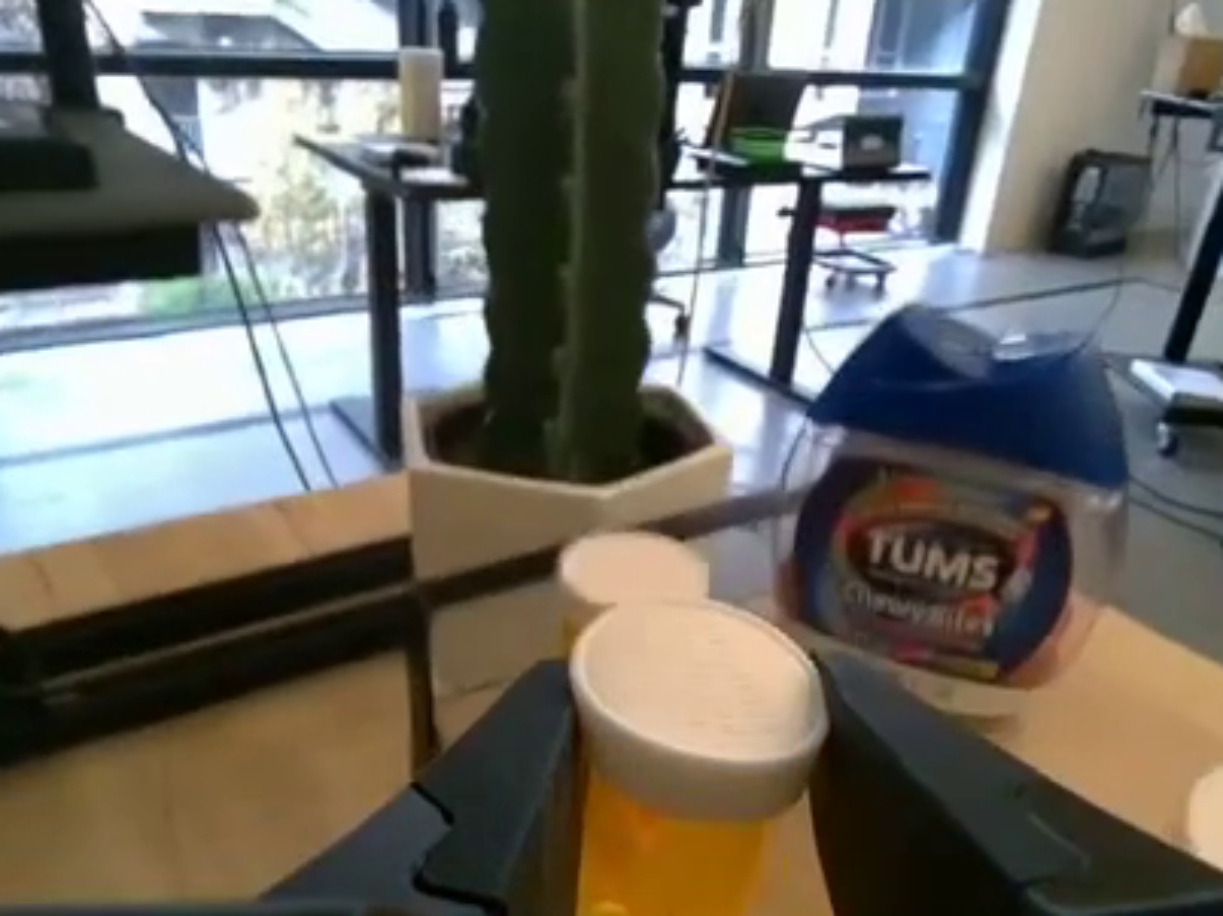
<question>Along the viewing direction, how far away is the white cap @ (698,692)?</question>
<answer>9 centimetres</answer>
<question>Is the white cap @ (698,692) more than 5 centimetres wide, edge to edge? True or false?</question>
<answer>False</answer>
